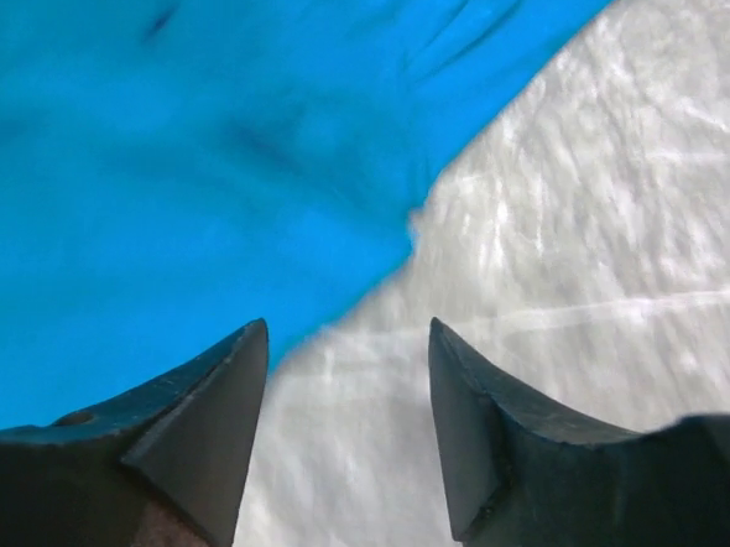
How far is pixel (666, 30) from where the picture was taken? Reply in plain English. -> Relative to the camera, pixel (666, 30) sits at a depth of 24.3cm.
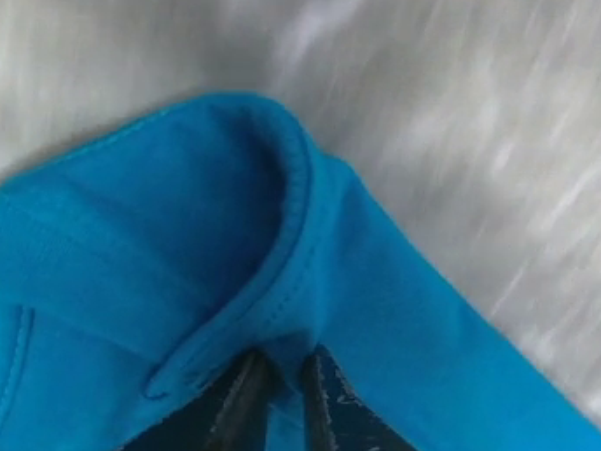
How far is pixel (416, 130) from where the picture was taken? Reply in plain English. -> Relative to the camera, pixel (416, 130) sits at a depth of 13.9cm.
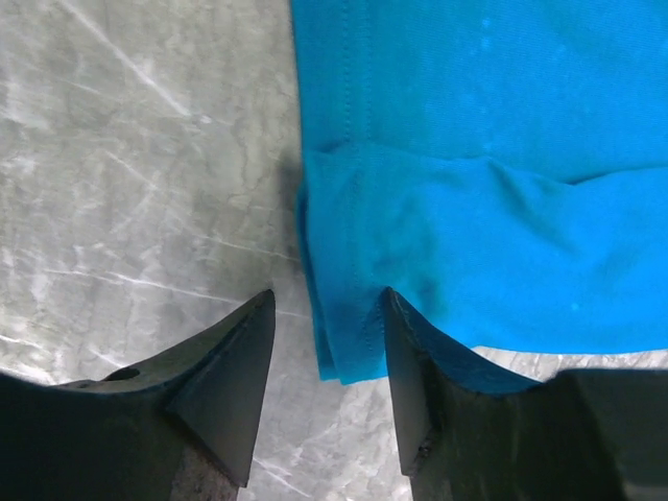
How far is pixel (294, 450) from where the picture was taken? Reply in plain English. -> Relative to the camera, pixel (294, 450) sits at a depth of 19.2cm.
